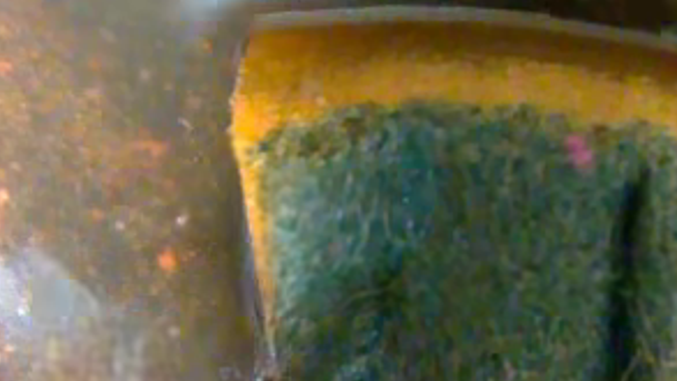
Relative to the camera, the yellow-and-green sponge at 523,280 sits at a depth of 69 mm.
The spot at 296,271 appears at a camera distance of 73 mm.
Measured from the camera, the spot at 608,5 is 73 mm away.
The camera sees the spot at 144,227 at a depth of 97 mm.
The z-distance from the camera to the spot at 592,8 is 73 mm.
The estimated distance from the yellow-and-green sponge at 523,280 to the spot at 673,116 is 20 mm.
